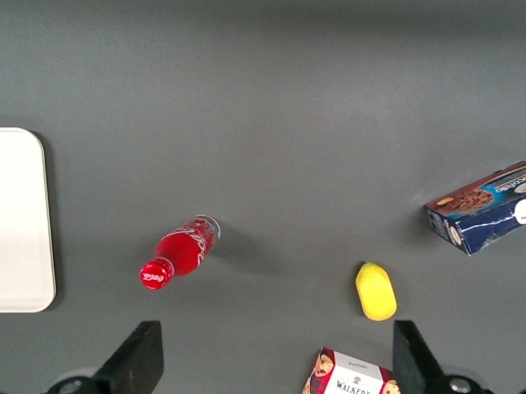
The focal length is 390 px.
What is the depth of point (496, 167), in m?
0.55
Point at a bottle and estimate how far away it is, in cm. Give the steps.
Position in the image: (186, 245)
Opposite edges: (164, 237), (195, 268)
Apparent size = √((195 − 164)² + (268 − 237)²) = 44 px
Physical size ≈ 5.0 cm
Depth = focal length × physical size / apparent size = 390 × 5.0 / 44 = 44.3 cm
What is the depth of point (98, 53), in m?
0.53
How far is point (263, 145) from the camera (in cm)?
54.7
